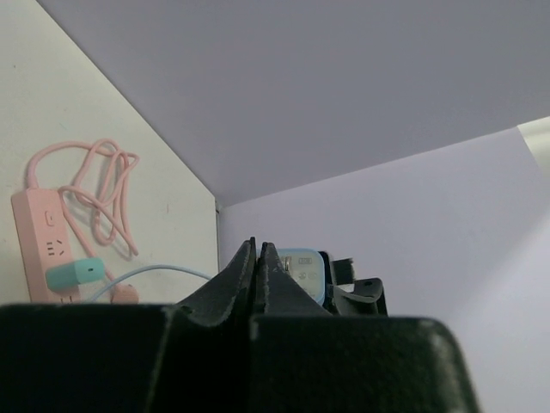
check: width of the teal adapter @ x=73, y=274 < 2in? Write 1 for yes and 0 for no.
1
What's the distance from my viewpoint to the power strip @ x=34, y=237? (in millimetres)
Somewhere near 378mm.
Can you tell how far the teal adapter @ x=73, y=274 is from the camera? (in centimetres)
Somewhere near 36.7cm.
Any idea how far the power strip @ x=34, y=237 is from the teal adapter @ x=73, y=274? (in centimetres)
The distance is about 6.6cm.
